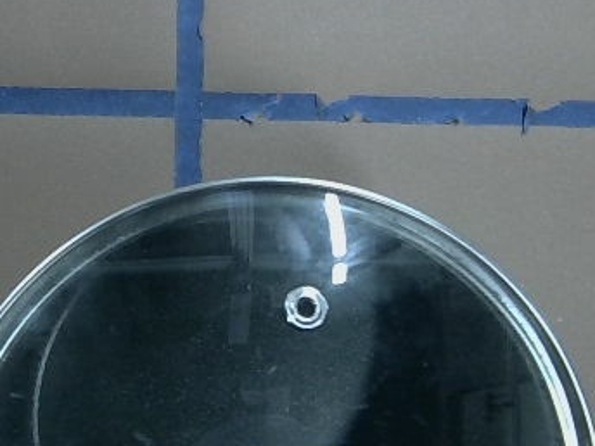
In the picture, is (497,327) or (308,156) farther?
(308,156)

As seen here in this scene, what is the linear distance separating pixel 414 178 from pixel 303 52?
0.205 ft

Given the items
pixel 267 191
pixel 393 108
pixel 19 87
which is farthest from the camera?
pixel 393 108

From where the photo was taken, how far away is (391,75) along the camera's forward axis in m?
0.30

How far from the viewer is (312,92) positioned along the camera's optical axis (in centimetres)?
29.7

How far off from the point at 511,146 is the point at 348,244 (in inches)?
4.11

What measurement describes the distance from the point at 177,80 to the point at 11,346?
0.383 ft

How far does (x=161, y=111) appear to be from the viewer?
0.29 m

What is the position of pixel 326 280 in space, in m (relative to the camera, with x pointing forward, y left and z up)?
(0.239, -0.008, -0.017)

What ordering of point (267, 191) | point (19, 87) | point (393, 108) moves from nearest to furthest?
point (267, 191) → point (19, 87) → point (393, 108)

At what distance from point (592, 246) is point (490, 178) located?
0.05 m

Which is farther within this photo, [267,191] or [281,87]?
[281,87]

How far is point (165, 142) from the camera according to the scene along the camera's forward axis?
29.0 cm

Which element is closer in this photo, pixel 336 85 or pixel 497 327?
pixel 497 327

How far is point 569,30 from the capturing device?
310 millimetres

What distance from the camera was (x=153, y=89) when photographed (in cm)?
28.9

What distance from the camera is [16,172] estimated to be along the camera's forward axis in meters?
0.28

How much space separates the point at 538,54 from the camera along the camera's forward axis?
0.31 m

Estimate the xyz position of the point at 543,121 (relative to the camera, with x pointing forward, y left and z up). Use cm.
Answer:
(31.0, -9.2, 3.8)

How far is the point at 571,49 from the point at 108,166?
0.18m

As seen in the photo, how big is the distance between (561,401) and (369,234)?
6.9 centimetres

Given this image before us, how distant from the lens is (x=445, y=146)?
30.6 centimetres

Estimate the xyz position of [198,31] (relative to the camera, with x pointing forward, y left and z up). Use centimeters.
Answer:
(29.0, 3.6, 7.0)
